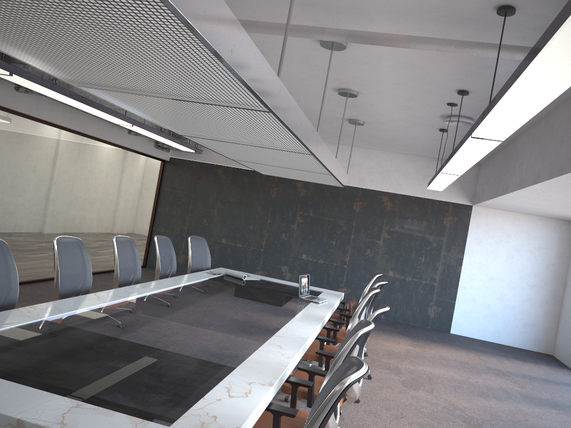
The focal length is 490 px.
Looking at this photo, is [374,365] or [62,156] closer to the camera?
[374,365]

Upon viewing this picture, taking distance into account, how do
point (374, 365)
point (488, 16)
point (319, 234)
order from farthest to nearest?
point (319, 234)
point (374, 365)
point (488, 16)

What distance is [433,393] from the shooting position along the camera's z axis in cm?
566

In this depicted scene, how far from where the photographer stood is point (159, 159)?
10.8m

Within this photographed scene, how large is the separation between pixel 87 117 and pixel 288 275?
4.95 metres

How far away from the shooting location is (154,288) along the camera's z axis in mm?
4943

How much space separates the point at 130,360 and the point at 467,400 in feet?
14.0

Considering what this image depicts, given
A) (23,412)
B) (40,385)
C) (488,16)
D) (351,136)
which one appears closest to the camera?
(23,412)

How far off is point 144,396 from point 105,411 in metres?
0.26

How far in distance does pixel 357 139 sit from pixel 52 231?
550cm

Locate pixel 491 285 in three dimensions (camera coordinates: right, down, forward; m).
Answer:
(3.98, 1.39, 9.56)

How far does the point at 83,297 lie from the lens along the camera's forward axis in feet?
13.3

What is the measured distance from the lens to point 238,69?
2.21 meters

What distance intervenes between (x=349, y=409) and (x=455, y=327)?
5684mm

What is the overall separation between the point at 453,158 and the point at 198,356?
107 inches

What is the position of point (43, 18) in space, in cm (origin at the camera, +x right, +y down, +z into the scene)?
(-97, -78, 198)

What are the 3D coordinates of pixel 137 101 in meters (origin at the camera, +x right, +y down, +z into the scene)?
(-1.04, -0.79, 3.48)

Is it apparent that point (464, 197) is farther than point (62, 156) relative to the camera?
Yes

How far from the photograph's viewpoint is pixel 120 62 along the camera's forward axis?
97.1 inches

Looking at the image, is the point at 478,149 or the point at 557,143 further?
the point at 557,143

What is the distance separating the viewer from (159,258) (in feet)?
19.9

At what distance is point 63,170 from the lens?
7.83m

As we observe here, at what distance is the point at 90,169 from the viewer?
8.49m
